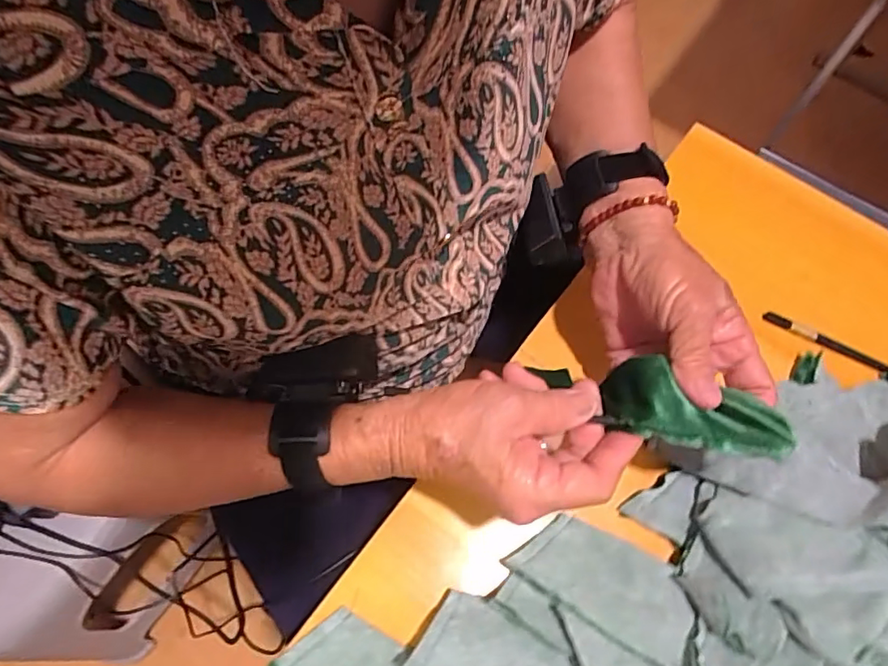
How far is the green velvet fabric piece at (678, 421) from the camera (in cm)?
31.3
